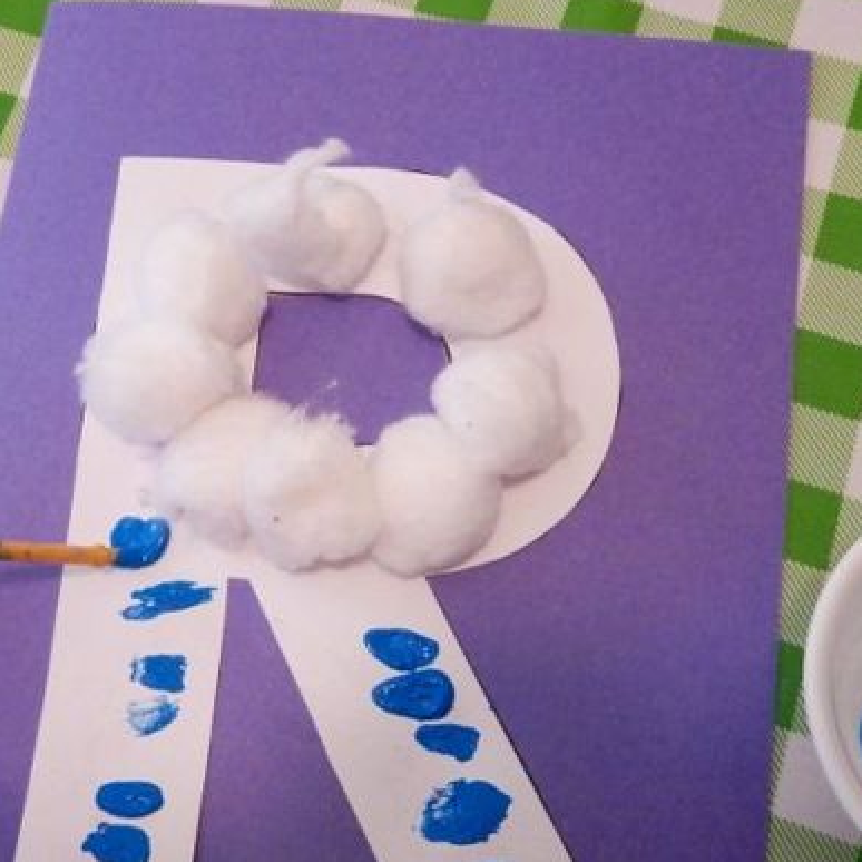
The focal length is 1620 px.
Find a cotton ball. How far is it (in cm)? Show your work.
Pixel: (471, 266)
Endpoints: (451, 177), (495, 335)
Size in pixels = √((495 − 451)² + (335 − 177)²) = 164 px
True size ≈ 4.5 cm
Depth = focal length × true size ÷ size in pixels = 1620 × 4.5 ÷ 164 = 44.5 cm
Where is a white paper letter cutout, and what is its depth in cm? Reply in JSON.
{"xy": [310, 653], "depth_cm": 44.1}
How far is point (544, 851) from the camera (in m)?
0.426
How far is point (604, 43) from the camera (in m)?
0.476
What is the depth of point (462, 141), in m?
0.471
